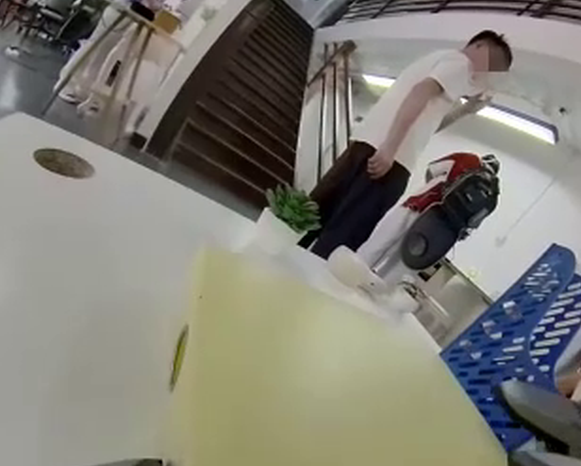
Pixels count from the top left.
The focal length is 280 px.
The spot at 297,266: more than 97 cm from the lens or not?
No
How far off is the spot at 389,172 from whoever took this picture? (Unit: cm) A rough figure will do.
It's about 124 cm away.
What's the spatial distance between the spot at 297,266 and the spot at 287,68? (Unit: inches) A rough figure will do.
About 171 in.
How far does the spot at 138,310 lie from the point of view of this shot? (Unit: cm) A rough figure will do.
Around 16 cm.
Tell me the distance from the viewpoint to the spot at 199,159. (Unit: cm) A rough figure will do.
Somewhere near 238 cm.
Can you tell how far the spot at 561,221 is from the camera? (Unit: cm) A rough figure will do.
I'd estimate 202 cm.
